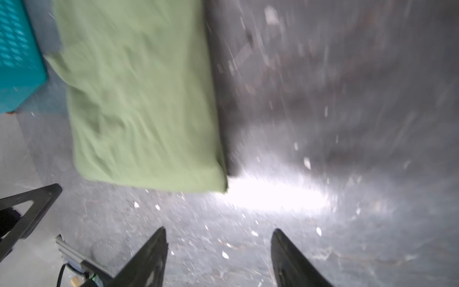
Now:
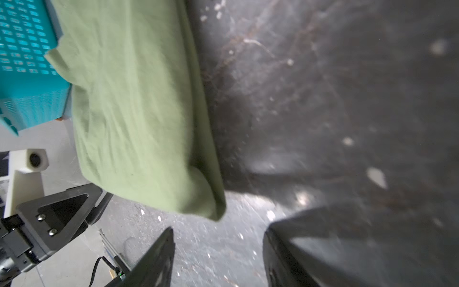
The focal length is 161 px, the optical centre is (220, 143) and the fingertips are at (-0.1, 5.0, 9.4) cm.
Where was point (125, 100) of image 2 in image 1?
[159, 113]
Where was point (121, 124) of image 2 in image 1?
[152, 129]
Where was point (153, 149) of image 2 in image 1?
[188, 148]
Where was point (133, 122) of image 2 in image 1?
[168, 129]
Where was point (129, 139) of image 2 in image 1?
[160, 141]
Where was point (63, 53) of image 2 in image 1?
[67, 58]
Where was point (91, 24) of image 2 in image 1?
[120, 48]
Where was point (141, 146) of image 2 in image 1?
[175, 147]
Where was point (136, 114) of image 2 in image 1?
[174, 124]
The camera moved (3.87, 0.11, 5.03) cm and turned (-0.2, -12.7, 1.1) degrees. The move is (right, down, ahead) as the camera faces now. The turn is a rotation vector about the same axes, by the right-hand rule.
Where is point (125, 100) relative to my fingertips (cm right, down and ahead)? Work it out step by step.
In image 1: (159, 113)
Lens distortion: small
With the camera's turn undone = (159, 113) rotated by (0.2, 12.7, -1.1) degrees = (197, 115)
Disparity in x = 197 - 125 = 72 px
Pixels from centre = 197 - 220 = -23 px
Depth = (focal length × move right - pixels from centre × move ahead) / disparity = (161 × 3.87 - (-23) × 5.03) / 72 = (623.07 - (-115.69)) / 72 = 738.76 / 72 = 10.3 cm
Right of the camera ≈ -6.0 cm
Down from the camera ≈ -2.6 cm
From the fingertips = (right, down, depth) - fingertips = (-6.0, -2.6, 10.3) - (-0.1, 5.0, 9.4) = (-5.9, -7.6, 0.9) cm
Would closing now pinch that exact spot? no
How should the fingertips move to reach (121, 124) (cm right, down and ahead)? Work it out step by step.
In image 1: (152, 129)
Lens distortion: small
With the camera's turn undone = (152, 129) rotated by (0.2, 12.7, -1.1) degrees = (191, 130)
Disparity in x = 191 - 121 = 70 px
Pixels from centre = 191 - 220 = -29 px
Depth = (focal length × move right - pixels from centre × move ahead) / disparity = (161 × 3.87 - (-29) × 5.03) / 70 = (623.07 - (-145.87)) / 70 = 768.94 / 70 = 11.0 cm
Right of the camera = (x - centre x) × depth / focal length = (121 - 220) × 11.0 / 161 = -6.8 cm
Down from the camera = (y - centre y) × depth / focal length = (124 - 143) × 11.0 / 161 = -1.3 cm
From the fingertips = (right, down, depth) - fingertips = (-6.8, -1.3, 11.0) - (-0.1, 5.0, 9.4) = (-6.7, -6.3, 1.6) cm
Would closing now pinch that exact spot? no
